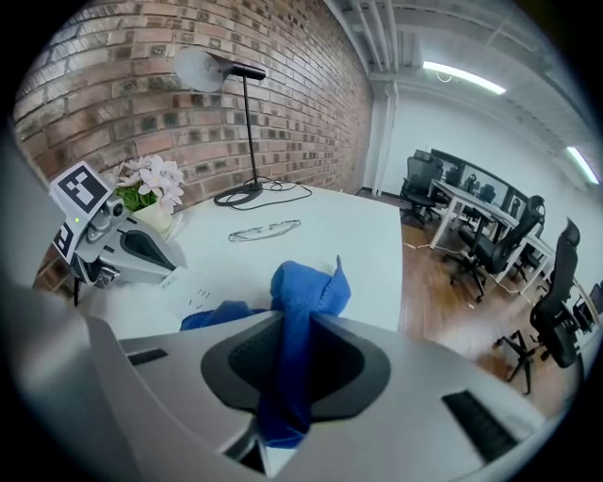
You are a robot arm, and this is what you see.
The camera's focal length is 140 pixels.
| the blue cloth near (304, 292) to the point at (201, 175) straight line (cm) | 53.3 |
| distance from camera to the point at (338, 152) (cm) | 138.0 |
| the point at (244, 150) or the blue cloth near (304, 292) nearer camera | blue cloth near (304, 292) |
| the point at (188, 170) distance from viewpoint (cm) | 36.8 |
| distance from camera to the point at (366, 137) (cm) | 232.4 |
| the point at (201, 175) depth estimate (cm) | 41.1 |
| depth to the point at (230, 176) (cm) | 51.3 |
